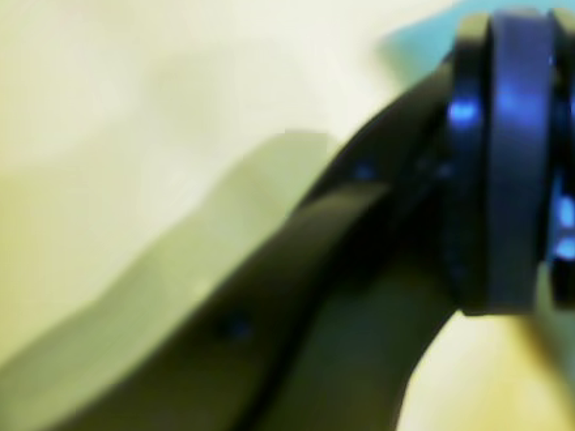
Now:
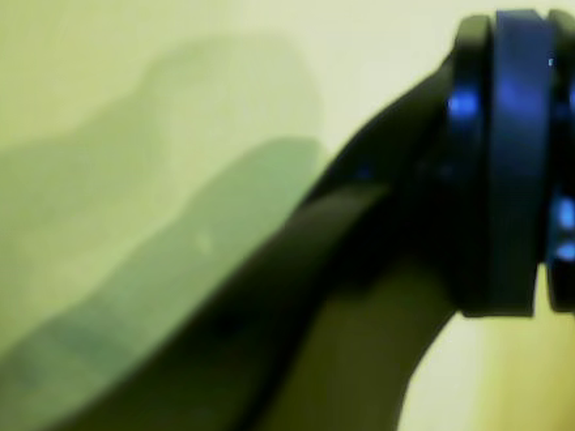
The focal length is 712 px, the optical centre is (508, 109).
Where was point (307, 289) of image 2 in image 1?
on the gripper
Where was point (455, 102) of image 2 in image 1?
on the gripper
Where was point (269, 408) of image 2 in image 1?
on the gripper
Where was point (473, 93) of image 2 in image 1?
on the gripper
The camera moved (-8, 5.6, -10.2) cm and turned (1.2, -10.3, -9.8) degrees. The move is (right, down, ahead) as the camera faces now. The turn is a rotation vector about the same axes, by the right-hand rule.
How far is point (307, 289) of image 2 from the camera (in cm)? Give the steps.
Same point in image 1: it moves with the camera, so can't triangulate
Estimated depth ~ 6.6 cm
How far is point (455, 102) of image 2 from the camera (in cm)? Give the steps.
Same point in image 1: it moves with the camera, so can't triangulate
Estimated depth ~ 9.8 cm
